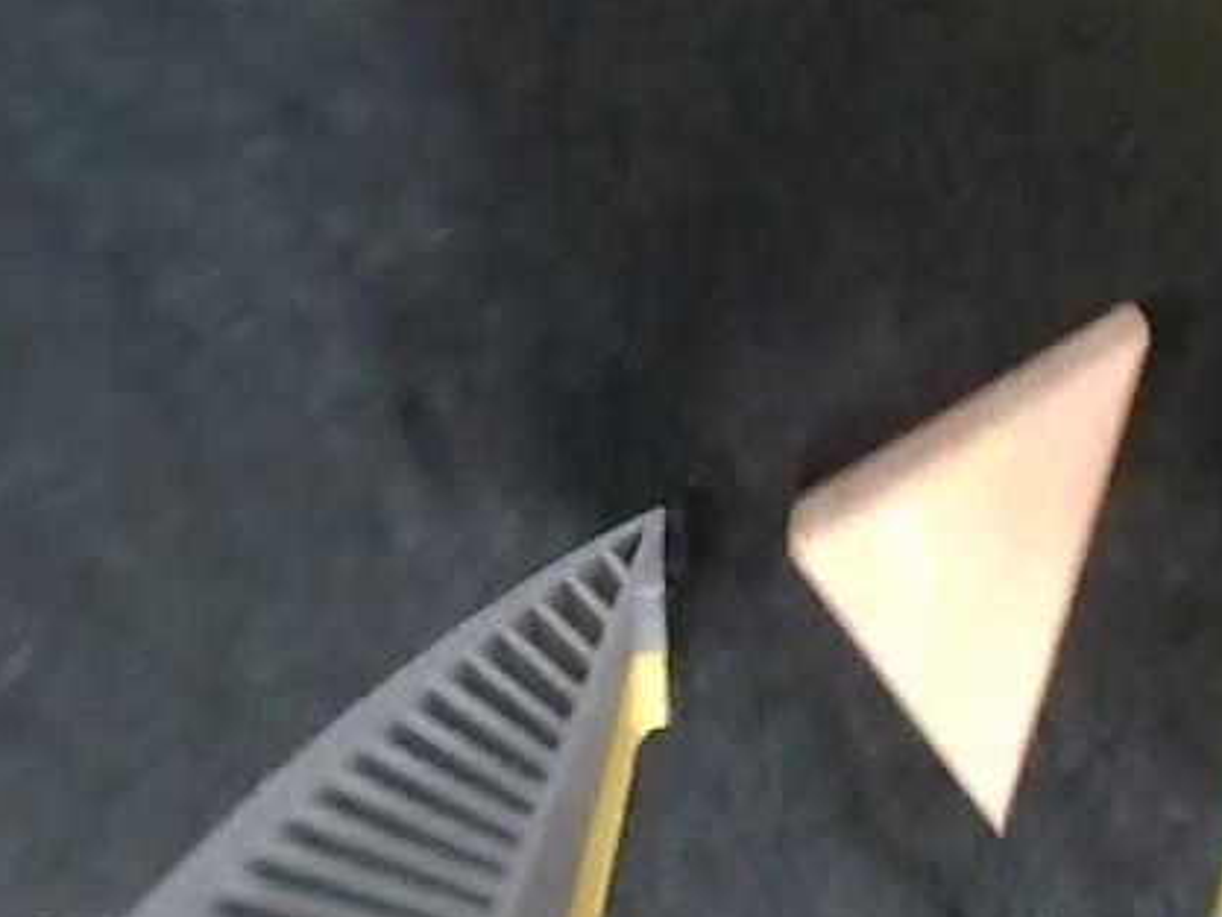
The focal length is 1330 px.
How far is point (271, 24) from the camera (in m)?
0.10
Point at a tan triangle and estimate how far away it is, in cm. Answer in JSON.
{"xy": [974, 549], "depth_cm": 11.2}
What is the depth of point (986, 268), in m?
0.11
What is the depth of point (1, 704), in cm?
13.0
